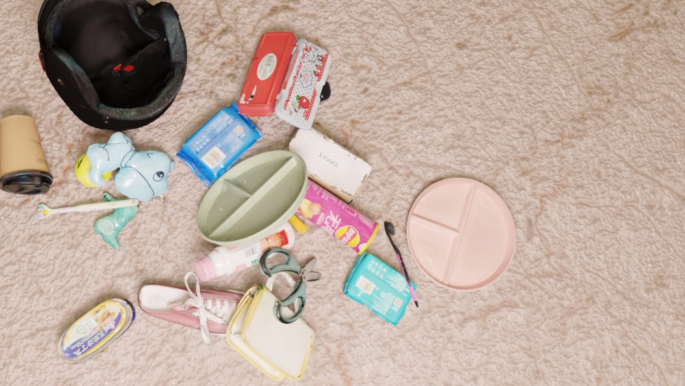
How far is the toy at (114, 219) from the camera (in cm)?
112.1
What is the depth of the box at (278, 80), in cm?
116.8
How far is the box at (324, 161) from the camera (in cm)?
117.2
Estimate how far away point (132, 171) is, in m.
1.08
